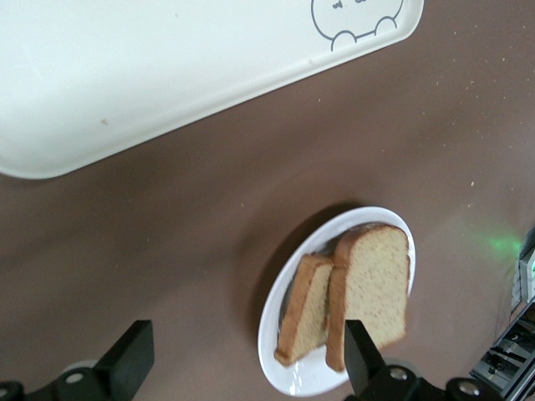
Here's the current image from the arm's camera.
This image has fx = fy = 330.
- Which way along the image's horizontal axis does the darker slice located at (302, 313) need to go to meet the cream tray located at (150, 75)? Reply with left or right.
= left
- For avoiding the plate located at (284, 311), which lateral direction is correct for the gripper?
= left
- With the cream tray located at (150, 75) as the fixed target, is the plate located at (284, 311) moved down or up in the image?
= up
